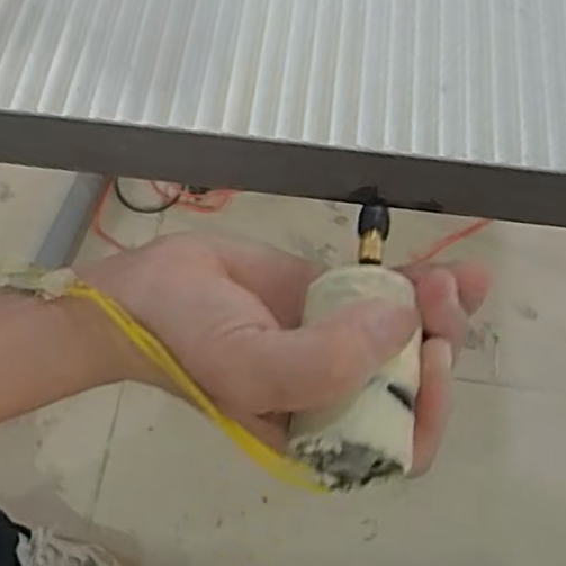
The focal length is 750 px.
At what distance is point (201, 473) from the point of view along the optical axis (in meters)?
1.21

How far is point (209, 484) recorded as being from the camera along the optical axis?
1.20 m

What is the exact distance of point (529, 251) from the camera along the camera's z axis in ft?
4.55

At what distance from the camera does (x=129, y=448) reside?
1.23 metres

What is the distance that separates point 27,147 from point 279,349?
16.3cm

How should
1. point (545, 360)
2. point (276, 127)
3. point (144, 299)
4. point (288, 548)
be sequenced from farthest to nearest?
point (545, 360)
point (288, 548)
point (276, 127)
point (144, 299)

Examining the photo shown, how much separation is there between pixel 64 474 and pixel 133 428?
0.13m

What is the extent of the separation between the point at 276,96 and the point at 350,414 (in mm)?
144

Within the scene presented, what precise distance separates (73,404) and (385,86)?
1.02 metres

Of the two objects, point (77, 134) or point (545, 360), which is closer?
point (77, 134)

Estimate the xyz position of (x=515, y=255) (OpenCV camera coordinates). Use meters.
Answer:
(0.424, -0.050, 1.389)

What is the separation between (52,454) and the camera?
120.9cm

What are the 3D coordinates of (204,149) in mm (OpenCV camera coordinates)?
(-33, -56, 313)

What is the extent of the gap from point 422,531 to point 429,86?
97.9 cm

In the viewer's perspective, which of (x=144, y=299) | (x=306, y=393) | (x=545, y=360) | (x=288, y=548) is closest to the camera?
(x=306, y=393)

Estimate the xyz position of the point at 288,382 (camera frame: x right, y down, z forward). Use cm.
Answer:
(0.2, 3.2, 24.5)

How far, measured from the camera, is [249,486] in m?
1.20

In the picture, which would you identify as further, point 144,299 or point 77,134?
point 77,134

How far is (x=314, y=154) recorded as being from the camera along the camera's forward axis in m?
0.31

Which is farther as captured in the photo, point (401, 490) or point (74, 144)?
point (401, 490)

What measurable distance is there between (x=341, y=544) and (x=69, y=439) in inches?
18.16

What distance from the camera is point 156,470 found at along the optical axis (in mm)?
1216

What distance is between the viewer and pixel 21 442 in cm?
120.7
